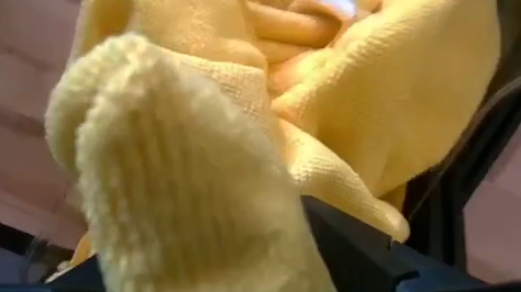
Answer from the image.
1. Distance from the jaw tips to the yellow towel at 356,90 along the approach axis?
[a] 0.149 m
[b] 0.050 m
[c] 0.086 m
[b]
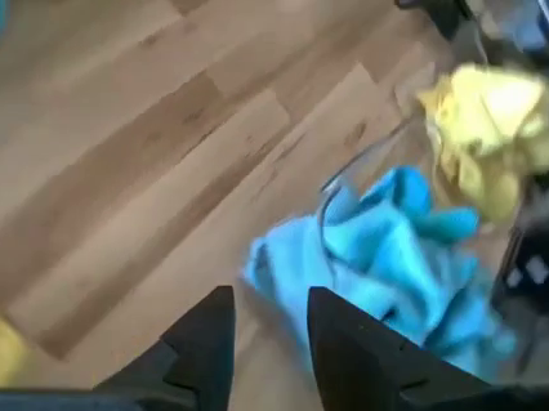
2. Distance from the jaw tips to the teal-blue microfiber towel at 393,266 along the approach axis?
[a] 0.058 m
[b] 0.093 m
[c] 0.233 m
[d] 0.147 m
[d]
